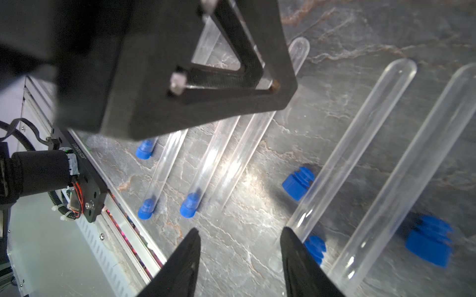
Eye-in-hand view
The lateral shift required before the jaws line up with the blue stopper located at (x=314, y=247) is 2.1 in to the right.
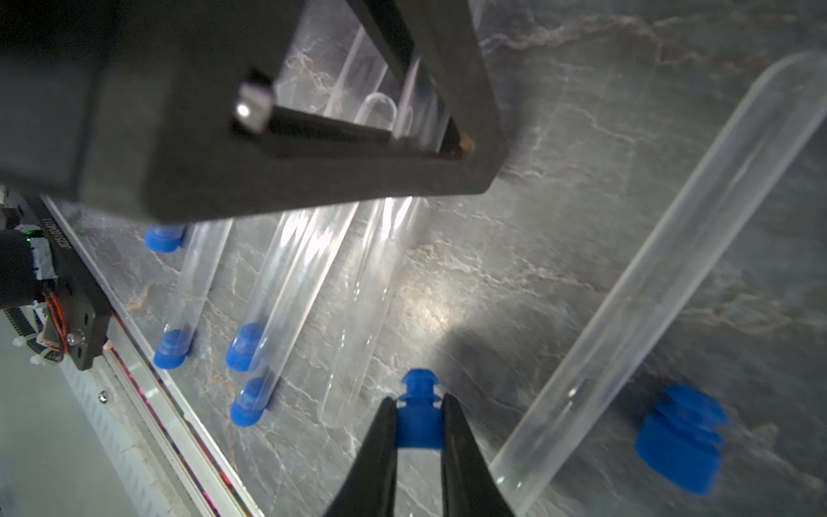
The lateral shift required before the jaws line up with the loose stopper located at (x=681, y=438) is 2.6 in to the right.
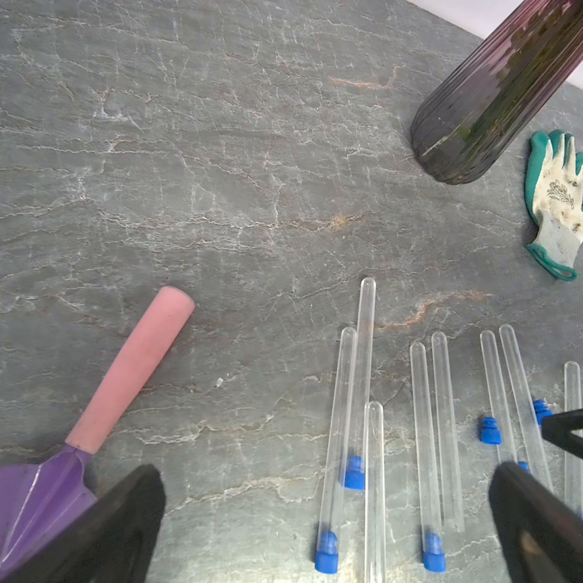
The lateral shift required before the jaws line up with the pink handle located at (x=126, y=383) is 4.6 in to the left.
